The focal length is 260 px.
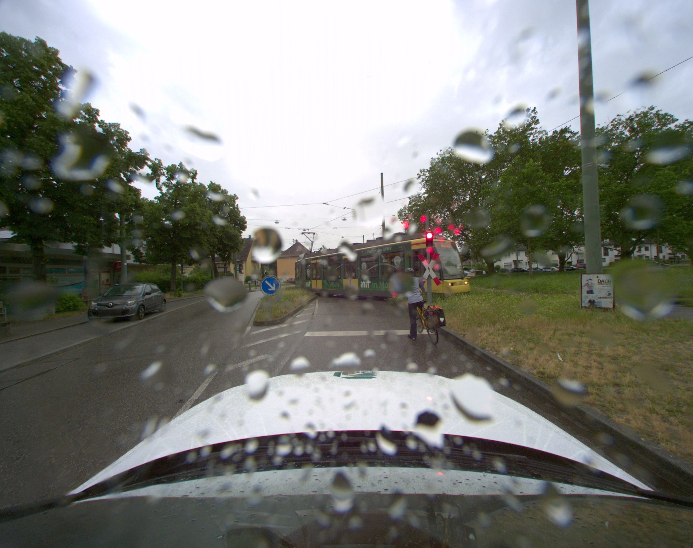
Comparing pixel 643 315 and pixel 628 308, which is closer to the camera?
pixel 643 315

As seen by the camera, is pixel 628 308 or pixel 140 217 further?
pixel 140 217

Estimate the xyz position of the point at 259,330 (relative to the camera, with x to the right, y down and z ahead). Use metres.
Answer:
(-2.99, 1.85, 8.46)

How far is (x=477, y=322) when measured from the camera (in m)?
6.59

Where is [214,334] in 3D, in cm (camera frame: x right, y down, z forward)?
(-391, 174, 739)

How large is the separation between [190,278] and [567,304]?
36.0 m

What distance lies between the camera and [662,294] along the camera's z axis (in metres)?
10.1

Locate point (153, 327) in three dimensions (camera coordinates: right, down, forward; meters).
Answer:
(-6.96, 1.90, 9.13)

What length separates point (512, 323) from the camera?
20.0 ft

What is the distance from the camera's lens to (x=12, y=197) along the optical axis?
1102 centimetres

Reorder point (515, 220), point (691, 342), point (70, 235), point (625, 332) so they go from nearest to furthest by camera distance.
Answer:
point (691, 342)
point (625, 332)
point (70, 235)
point (515, 220)

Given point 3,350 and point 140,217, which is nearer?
point 3,350

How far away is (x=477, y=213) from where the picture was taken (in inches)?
1159

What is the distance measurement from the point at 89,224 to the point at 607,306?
21308mm

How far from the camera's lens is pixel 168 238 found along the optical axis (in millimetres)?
21530

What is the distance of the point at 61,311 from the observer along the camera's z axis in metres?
12.8

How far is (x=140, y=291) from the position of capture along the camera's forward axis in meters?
10.9

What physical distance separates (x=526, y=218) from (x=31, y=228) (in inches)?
1224

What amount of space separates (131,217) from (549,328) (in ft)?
87.1

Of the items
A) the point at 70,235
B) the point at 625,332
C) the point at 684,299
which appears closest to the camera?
the point at 625,332

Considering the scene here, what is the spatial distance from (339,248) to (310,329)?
30.6ft

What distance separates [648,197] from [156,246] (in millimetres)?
41110

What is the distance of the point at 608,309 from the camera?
647 centimetres
